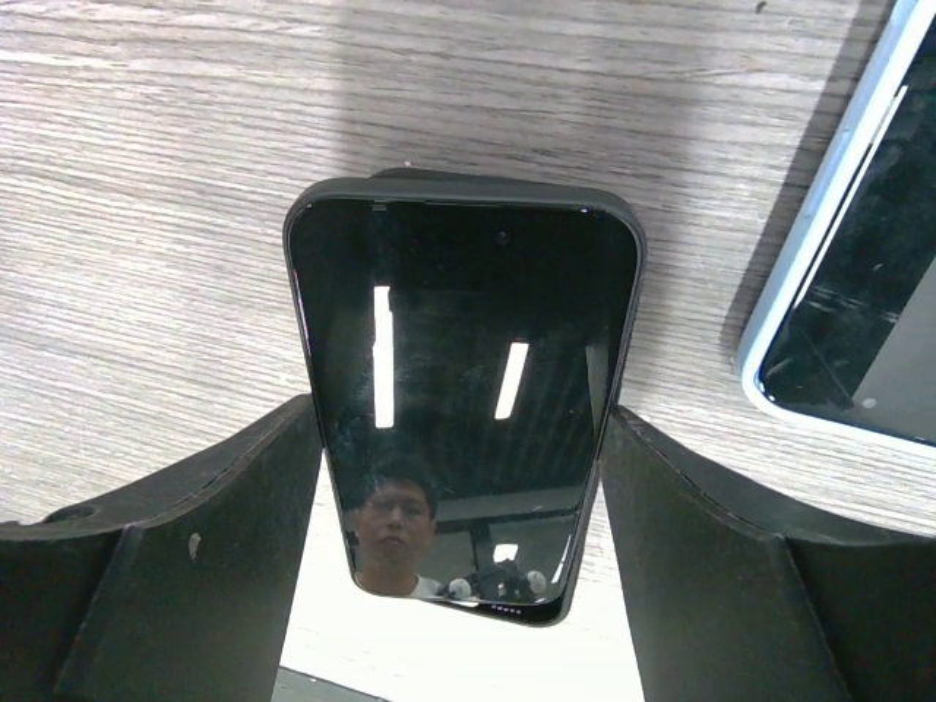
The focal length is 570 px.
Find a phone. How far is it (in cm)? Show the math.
Position in the image: (465, 303)
Endpoints: (307, 364), (607, 414)
Apparent span = √((607 - 307)² + (414 - 364)²) = 304 px
Physical span ≈ 7.4 cm
Depth = focal length × physical span / apparent span = 570 × 7.4 / 304 = 13.9 cm
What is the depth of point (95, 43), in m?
0.15
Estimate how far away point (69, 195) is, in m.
0.17
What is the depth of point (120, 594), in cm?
6.3
